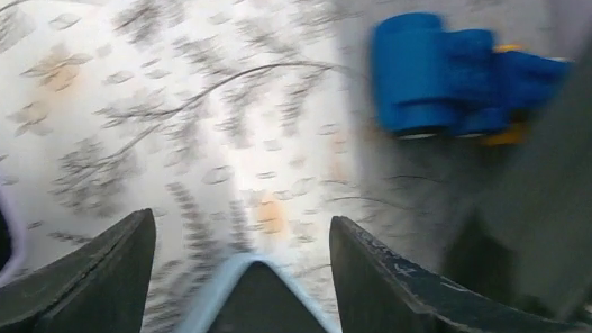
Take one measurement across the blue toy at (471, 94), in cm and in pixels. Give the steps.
Actual size ~ 5.4 cm
Opposite edges: (469, 30), (473, 135)
Apparent size = sqrt((473 - 469)**2 + (135 - 30)**2) = 105 px
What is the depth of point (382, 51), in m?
0.232
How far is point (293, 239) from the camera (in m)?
0.202
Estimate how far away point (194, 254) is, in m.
0.171
